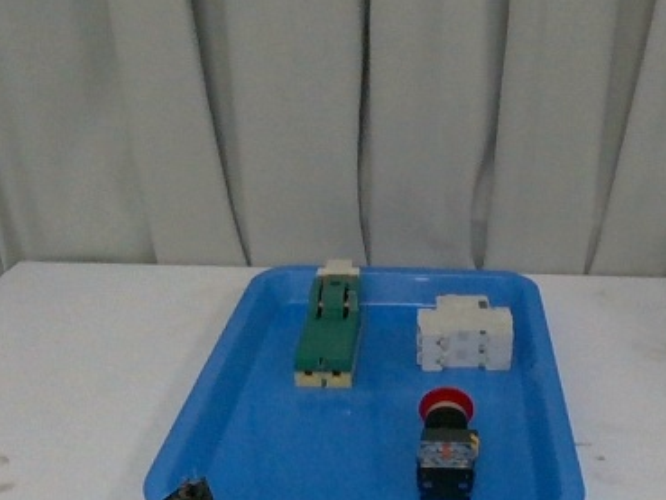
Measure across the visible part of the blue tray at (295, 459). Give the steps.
Actual span ≈ 26.0 cm
Edges: (191, 394), (564, 405)
Span in pixels = sqrt((564 - 191)^2 + (405 - 394)^2) = 373 px
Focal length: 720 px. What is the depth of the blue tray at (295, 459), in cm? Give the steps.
Depth = focal length * actual span / span in pixels = 720 * 26.0 / 373 = 50.2 cm
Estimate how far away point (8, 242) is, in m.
0.71
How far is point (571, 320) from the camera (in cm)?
65.7
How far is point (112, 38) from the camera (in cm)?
59.6
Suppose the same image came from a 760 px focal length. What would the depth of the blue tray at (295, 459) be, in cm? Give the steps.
Depth = focal length * actual span / span in pixels = 760 * 26.0 / 373 = 53.0 cm
